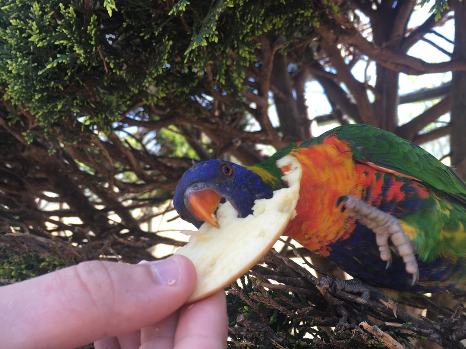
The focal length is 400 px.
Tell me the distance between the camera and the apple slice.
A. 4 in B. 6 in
B.
